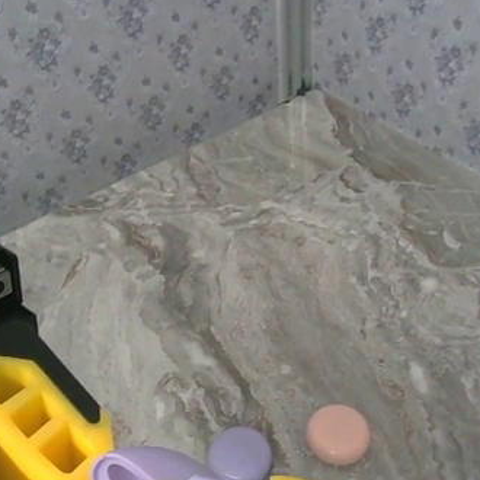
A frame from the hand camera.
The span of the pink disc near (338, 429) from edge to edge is 4.8cm.
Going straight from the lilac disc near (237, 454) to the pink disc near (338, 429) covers 8.0cm.
